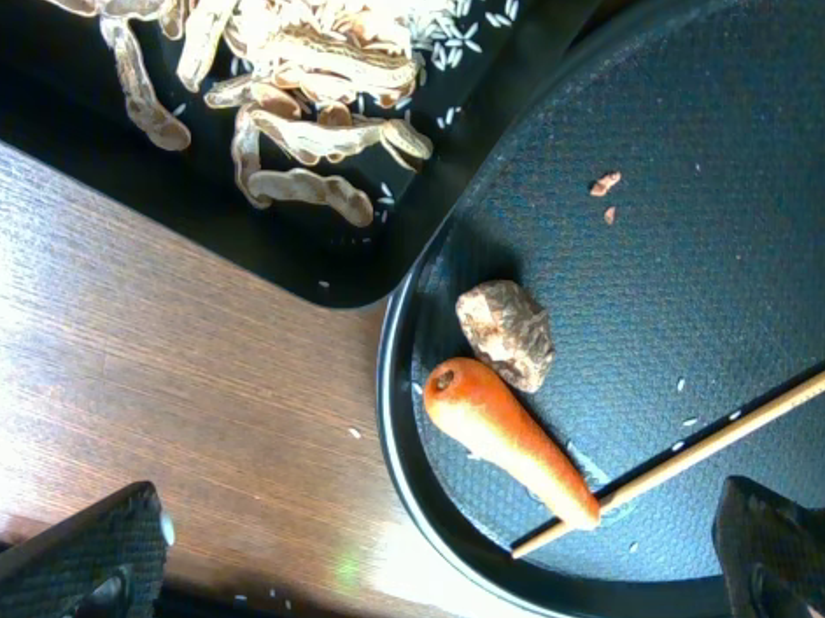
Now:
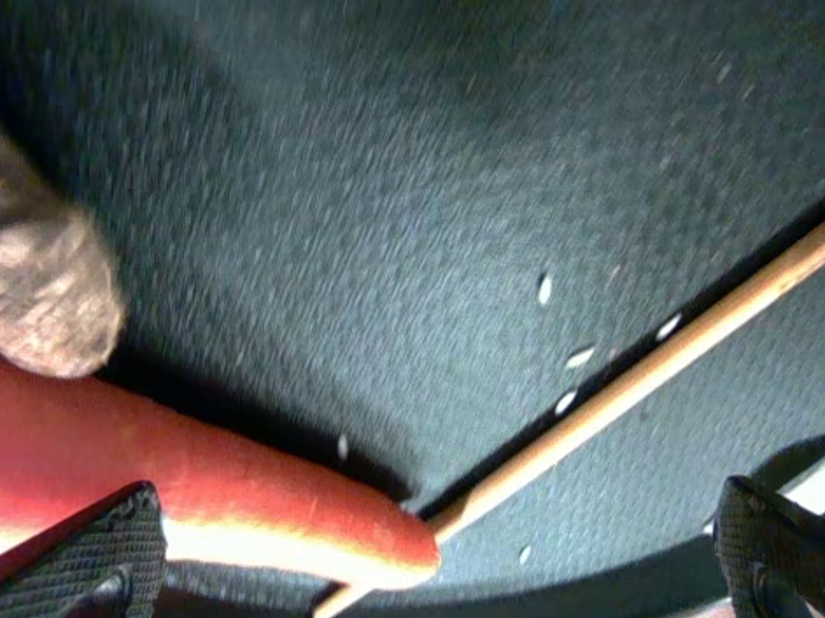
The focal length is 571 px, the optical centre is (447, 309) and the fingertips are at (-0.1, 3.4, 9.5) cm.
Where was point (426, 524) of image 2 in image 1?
[597, 500]
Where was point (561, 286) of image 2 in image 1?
[687, 384]
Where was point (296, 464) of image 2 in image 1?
[556, 447]
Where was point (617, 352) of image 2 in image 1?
[707, 424]
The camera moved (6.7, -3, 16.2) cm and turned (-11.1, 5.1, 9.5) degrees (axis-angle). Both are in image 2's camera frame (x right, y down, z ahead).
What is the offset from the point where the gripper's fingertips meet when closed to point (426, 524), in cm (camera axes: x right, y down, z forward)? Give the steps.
Same point in image 1: (597, 500)
Lens distortion: small
Corrected for the turn = (597, 500) rotated by (11.1, -5.1, -9.5) degrees = (558, 360)
Disparity in y = 360 - 524 = -164 px
Pixels from centre = 360 - 309 = 51 px
Depth = (focal length * move down - pixels from centre * move ahead) / disparity = (571 * (-3) - 51 * 16.2) / (-164) = (-1713 - 826.2) / (-164) = -2539.2 / (-164) = 15.5 cm
Right of the camera = (x - centre x) * depth / focal length = (426 - 447) * 15.5 / 571 = -0.6 cm
Down from the camera = (y - centre y) * depth / focal length = (524 - 309) * 15.5 / 571 = 5.8 cm
From the fingertips = (right, down, depth) - fingertips = (-0.6, 5.8, 15.5) - (-0.1, 3.4, 9.5) = (-0.5, 2.4, 6.0) cm
Would closing now pinch that exact spot? no
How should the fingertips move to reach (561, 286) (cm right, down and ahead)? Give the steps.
Same point in image 1: (687, 384)
Lens distortion: small
Corrected for the turn = (687, 384) rotated by (11.1, -5.1, -9.5) degrees = (629, 238)
Disparity in x = 629 - 561 = 68 px
Pixels from centre = 629 - 447 = 182 px
Depth = (focal length * move right - pixels from centre * move ahead) / disparity = (571 * 6.7 - 182 * 16.2) / 68 = (3825.7 - 2948.4) / 68 = 877.3 / 68 = 12.9 cm
Right of the camera = (x - centre x) * depth / focal length = (561 - 447) * 12.9 / 571 = 2.6 cm
Down from the camera = (y - centre y) * depth / focal length = (286 - 309) * 12.9 / 571 = -0.5 cm
From the fingertips = (right, down, depth) - fingertips = (2.6, -0.5, 12.9) - (-0.1, 3.4, 9.5) = (2.7, -3.9, 3.4) cm
Would closing now pinch that exact spot? no
